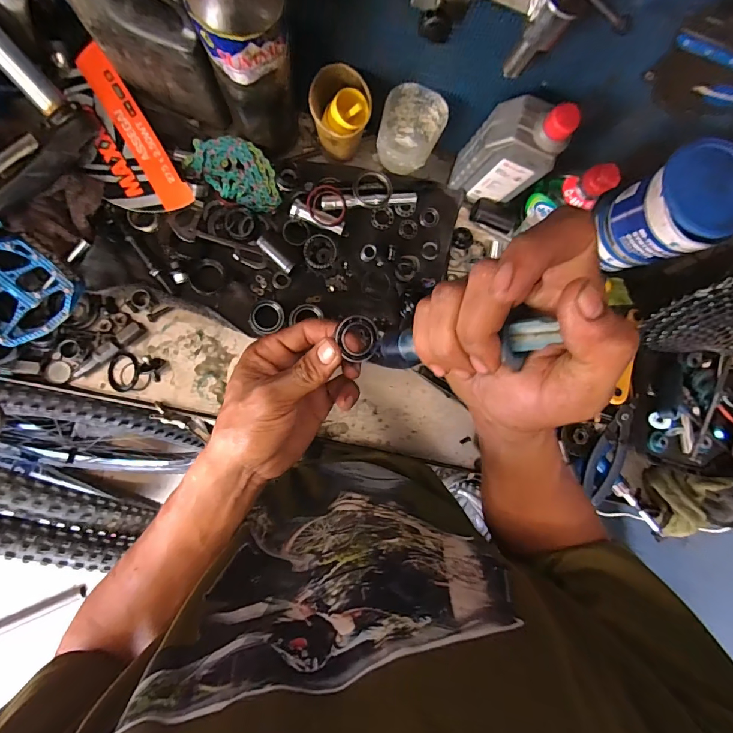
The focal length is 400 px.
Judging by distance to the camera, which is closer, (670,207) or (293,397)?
(293,397)

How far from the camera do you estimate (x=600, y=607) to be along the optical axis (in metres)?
0.254

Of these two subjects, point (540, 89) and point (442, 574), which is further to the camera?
point (540, 89)

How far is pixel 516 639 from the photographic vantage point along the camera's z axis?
211mm

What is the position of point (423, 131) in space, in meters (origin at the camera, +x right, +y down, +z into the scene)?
(0.073, -0.299, 0.514)

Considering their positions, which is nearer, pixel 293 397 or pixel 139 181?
pixel 293 397

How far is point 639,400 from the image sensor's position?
55.1 cm

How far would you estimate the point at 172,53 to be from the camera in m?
0.382

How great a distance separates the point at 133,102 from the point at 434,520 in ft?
1.887

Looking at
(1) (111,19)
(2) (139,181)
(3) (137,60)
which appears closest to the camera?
(1) (111,19)

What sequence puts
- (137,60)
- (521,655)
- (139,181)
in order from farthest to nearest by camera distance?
1. (139,181)
2. (137,60)
3. (521,655)

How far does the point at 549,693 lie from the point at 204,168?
1.874 ft

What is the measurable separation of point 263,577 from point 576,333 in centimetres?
26.2

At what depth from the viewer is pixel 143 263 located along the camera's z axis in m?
0.500

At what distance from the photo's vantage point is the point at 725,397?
0.573 metres

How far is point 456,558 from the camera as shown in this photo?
0.960 feet

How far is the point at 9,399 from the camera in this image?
26.30 inches

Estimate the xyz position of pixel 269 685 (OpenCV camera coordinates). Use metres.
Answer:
(-0.048, 0.158, 0.200)

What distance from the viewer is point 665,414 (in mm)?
514

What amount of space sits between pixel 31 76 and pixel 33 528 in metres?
0.660

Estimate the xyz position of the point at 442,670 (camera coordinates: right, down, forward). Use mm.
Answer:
(36, 144, 191)

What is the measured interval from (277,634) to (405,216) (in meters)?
0.489

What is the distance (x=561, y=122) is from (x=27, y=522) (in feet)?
3.129
